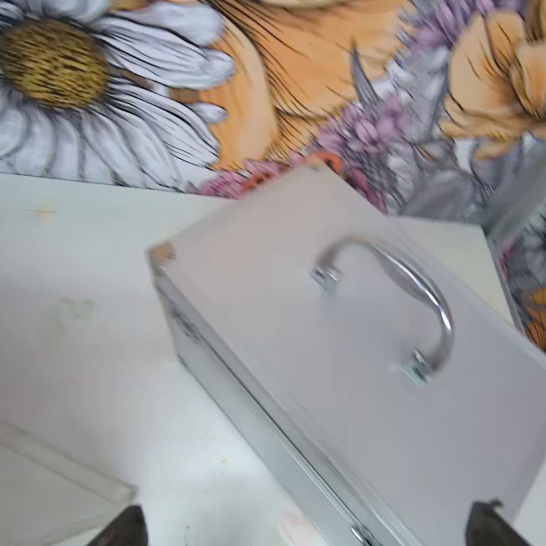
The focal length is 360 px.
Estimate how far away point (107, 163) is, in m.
0.44
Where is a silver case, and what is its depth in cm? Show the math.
Location: (329, 368)
Edges: (193, 224), (487, 501)
Size in pixels = √((487 - 193)² + (501 - 224)²) = 404 px
Physical size ≈ 23.8 cm
Distance = focal length · physical size / size in pixels = 360 · 23.8 / 404 = 21.2 cm
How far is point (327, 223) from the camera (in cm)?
26.9
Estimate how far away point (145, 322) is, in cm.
37.8
